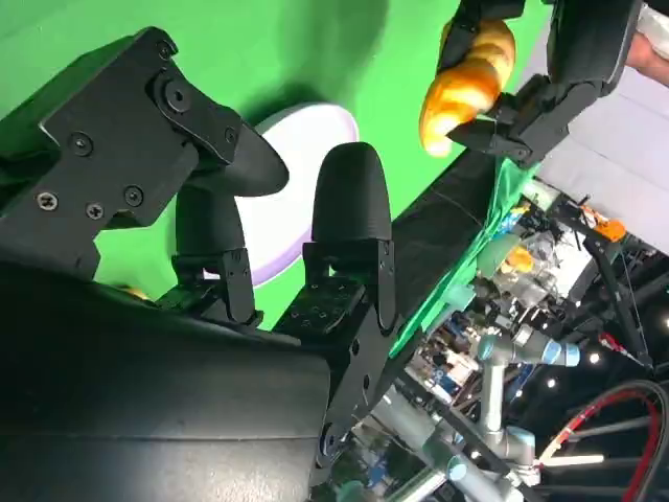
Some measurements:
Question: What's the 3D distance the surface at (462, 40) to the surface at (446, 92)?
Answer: Approx. 3.7 centimeters.

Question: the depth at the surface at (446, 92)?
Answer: Approx. 28.0 centimeters.

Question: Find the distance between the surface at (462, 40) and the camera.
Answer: Approx. 27.7 centimeters.

